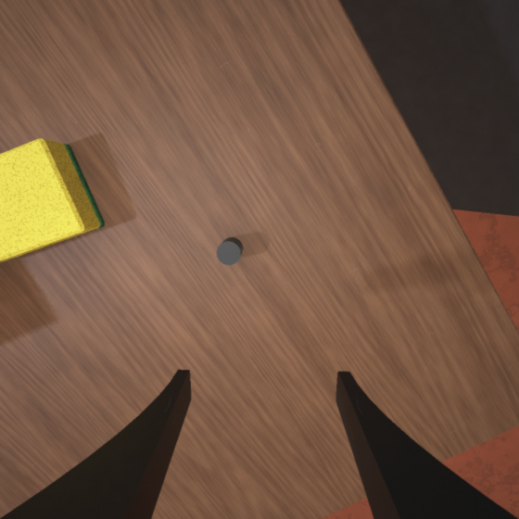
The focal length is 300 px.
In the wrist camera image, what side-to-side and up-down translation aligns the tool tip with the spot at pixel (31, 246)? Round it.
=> left: 0.16 metres; up: 0.05 metres
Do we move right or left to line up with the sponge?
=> left
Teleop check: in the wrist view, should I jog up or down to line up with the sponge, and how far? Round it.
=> up: 0.08 metres
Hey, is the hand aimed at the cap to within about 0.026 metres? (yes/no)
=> no
